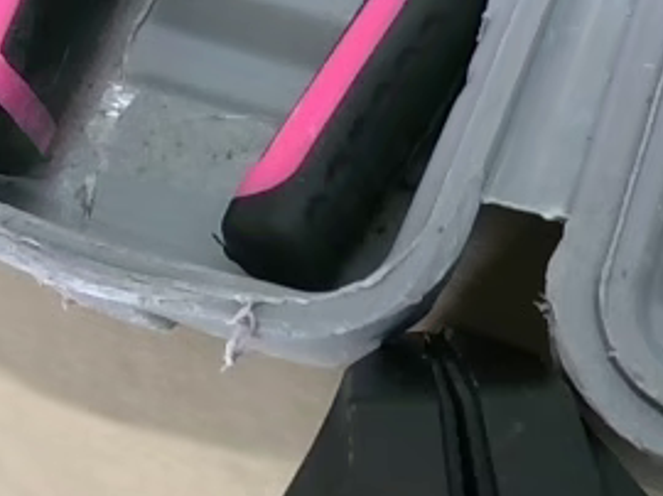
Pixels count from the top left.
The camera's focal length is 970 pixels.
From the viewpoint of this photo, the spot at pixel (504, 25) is 97 millimetres away.
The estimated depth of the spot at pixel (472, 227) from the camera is 90 millimetres.
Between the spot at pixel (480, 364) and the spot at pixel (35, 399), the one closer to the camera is the spot at pixel (480, 364).
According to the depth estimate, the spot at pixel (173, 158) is 110 millimetres from the camera.
